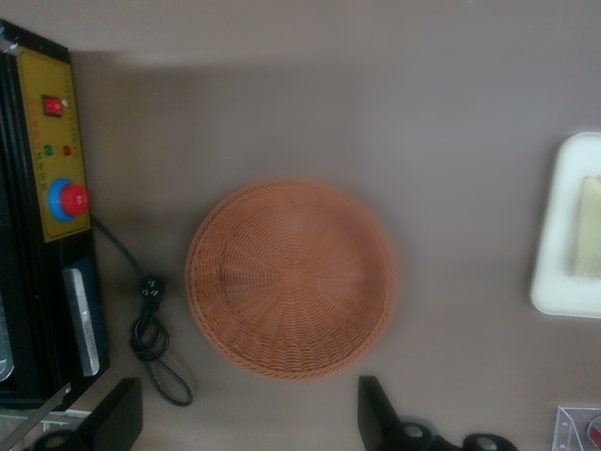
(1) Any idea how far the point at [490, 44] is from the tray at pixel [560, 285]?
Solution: about 36.3 centimeters
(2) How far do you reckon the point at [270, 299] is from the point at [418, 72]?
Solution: about 38.5 centimeters
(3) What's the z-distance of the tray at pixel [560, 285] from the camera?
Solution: about 55.7 centimeters
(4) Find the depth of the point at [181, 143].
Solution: about 55.2 centimeters
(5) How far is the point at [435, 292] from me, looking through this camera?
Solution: about 57.1 centimeters
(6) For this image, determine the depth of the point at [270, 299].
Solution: about 57.2 centimeters
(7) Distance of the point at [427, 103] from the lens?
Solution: about 52.5 centimeters
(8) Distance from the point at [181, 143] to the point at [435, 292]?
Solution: about 43.8 centimeters
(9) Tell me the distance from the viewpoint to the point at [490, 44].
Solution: about 50.8 centimeters
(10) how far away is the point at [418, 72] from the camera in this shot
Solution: about 51.9 centimeters
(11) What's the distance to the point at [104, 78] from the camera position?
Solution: about 54.2 centimeters
